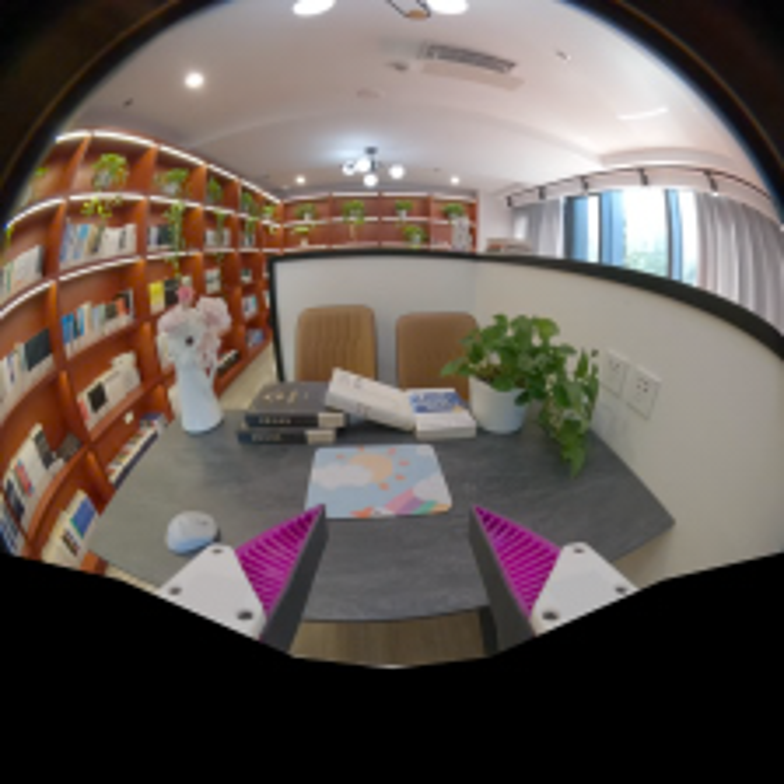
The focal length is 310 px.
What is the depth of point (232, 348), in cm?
321.1
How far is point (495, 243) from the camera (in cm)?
129.8
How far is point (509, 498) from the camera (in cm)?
51.1
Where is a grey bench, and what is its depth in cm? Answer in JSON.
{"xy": [211, 491], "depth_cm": 50.2}
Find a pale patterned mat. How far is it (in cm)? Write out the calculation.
Pixel: (379, 481)
Edge pixels: (309, 481), (446, 481)
Size in pixels = 446 − 309 = 137 px
True size ≈ 26.1 cm
Distance from the camera = focal length × true size ÷ size in pixels = 310 × 26.1 ÷ 137 = 59.1 cm
